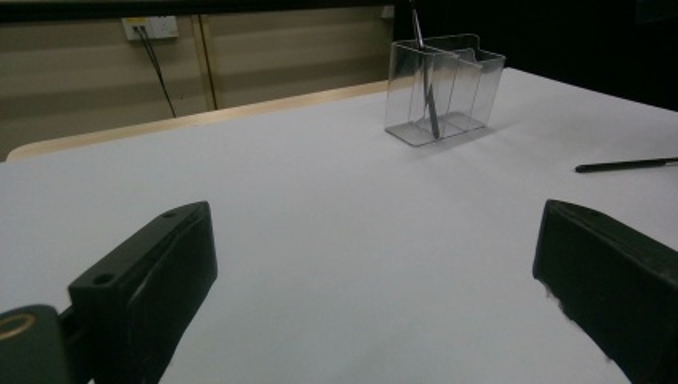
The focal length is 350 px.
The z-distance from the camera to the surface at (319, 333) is 19.2 cm.
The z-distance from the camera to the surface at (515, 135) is 41.8 cm.
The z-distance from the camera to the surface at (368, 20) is 165.7 cm.
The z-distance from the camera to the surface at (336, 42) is 162.8 cm.
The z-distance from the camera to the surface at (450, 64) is 34.9 cm.
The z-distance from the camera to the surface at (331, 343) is 18.8 cm.
